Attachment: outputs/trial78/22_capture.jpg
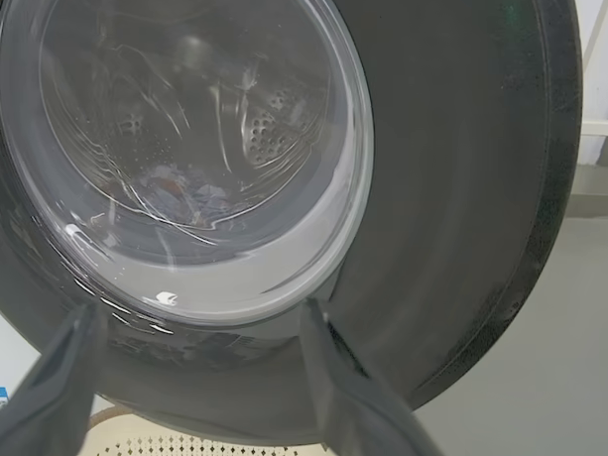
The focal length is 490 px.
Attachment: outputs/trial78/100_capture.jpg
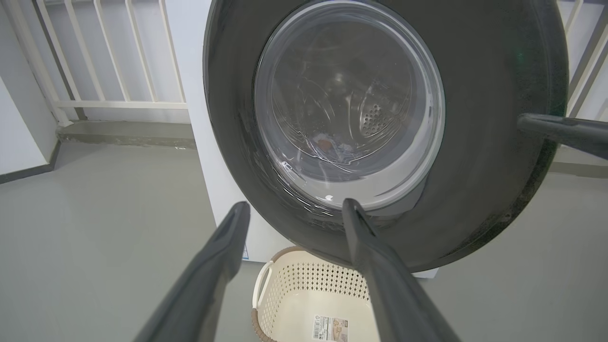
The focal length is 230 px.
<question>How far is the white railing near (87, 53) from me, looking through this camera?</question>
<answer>103.7 cm</answer>
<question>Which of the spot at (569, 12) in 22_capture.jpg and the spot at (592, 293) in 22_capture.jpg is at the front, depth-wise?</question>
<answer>The spot at (569, 12) in 22_capture.jpg</answer>
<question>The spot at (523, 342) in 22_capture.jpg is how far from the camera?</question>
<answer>87.8 cm</answer>
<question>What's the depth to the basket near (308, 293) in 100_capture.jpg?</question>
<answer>56.6 cm</answer>
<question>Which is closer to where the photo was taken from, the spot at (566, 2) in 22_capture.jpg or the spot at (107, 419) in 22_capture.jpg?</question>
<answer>The spot at (566, 2) in 22_capture.jpg</answer>
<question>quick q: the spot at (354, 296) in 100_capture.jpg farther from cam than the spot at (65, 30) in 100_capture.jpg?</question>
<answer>No</answer>
